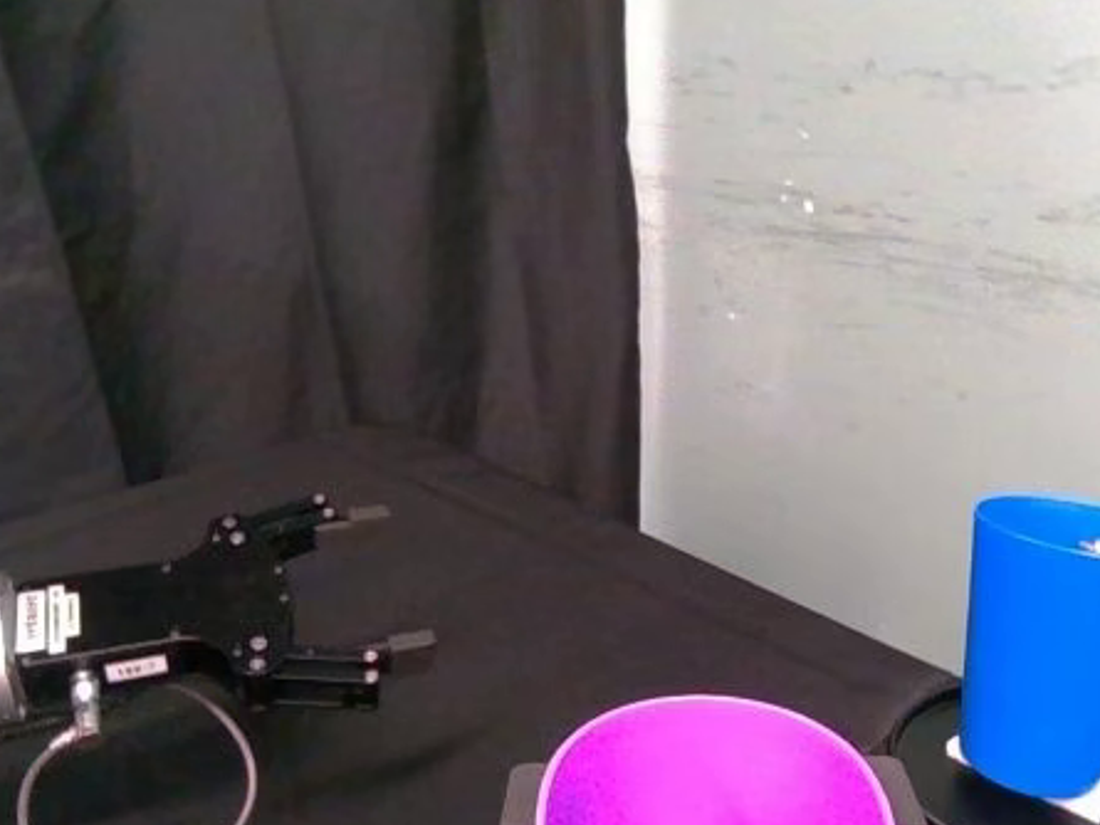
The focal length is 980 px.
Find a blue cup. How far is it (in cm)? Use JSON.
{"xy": [1076, 581], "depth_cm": 27.0}
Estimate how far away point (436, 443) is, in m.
0.858
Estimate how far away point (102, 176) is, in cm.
71.0
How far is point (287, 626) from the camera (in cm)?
38.5
